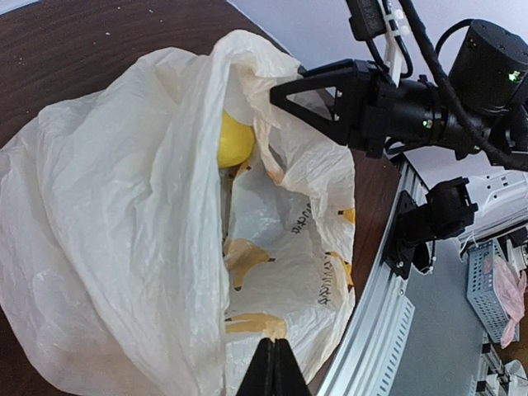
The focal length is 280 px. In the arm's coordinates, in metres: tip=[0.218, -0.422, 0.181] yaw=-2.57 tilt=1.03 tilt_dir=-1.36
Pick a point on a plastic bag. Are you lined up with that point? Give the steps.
Plastic bag: at (124, 303)
Where the gripper would land if it went straight down: (228, 348)
Gap right in the picture ≈ -0.053 m
Gap up in the picture ≈ 0.019 m
Picture right, in the arm's axes = (cos(yaw), sin(yaw)) = (cos(-2.57), sin(-2.57)) = (-0.841, -0.541)
Picture up, in the arm's axes = (-sin(yaw), cos(yaw)) = (0.541, -0.841)
Move = gap right × picture right + gap up × picture up = -0.053 × (-0.841, -0.541) + 0.019 × (0.541, -0.841) = (0.055, 0.013) m
New position = tip + move = (0.218, -0.422) + (0.055, 0.013) = (0.273, -0.409) m
Distance to move = √(0.055² + 0.013²) = 0.057 m
Lined up (within 0.02 m)? 0.057 ≥ 0.02, so no
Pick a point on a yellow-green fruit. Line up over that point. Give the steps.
Yellow-green fruit: at (237, 153)
Where the gripper would land if it went straight down: (228, 348)
Gap right in the picture ≈ 0.024 m
Gap up in the picture ≈ 0.185 m
Picture right, in the arm's axes = (cos(yaw), sin(yaw)) = (cos(-2.57), sin(-2.57)) = (-0.841, -0.541)
Picture up, in the arm's axes = (-sin(yaw), cos(yaw)) = (0.541, -0.841)
Move = gap right × picture right + gap up × picture up = 0.024 × (-0.841, -0.541) + 0.185 × (0.541, -0.841) = (0.080, -0.169) m
New position = tip + move = (0.218, -0.422) + (0.080, -0.169) = (0.298, -0.591) m
Distance to move = √(0.080² + (-0.169)²) = 0.187 m
Lined up before the move (within 0.02 m)? 0.187 ≥ 0.02, so no
